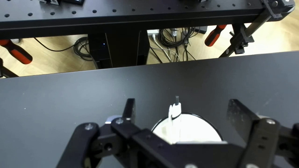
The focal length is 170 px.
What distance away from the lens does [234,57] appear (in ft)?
1.138

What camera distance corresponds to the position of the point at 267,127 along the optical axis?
10.8cm

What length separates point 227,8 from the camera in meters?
0.303

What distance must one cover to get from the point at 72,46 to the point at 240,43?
3.608 ft

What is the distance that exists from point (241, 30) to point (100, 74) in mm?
308

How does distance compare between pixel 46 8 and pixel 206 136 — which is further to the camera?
pixel 46 8

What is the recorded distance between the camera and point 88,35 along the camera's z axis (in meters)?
0.664

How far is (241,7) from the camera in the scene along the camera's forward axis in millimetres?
308

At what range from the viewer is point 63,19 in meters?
0.256

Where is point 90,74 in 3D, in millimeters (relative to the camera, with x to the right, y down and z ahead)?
(-105, -19, 300)

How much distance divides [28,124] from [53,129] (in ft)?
0.121

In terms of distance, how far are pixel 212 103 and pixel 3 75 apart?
15.08 inches

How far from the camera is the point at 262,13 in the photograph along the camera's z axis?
0.320 m

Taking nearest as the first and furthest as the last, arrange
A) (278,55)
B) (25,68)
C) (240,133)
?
(240,133) < (278,55) < (25,68)

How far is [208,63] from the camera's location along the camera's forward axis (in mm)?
335

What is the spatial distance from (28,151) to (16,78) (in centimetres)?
12.2

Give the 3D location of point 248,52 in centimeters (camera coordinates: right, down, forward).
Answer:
(76.9, -25.8, 134.9)

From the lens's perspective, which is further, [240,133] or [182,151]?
[240,133]

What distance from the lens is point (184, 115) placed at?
0.205 metres

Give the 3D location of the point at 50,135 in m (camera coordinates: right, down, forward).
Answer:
(-0.151, 0.077, 0.258)

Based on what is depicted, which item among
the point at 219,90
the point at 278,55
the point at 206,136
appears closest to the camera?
the point at 206,136

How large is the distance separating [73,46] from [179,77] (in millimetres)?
1058

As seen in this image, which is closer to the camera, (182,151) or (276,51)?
(182,151)
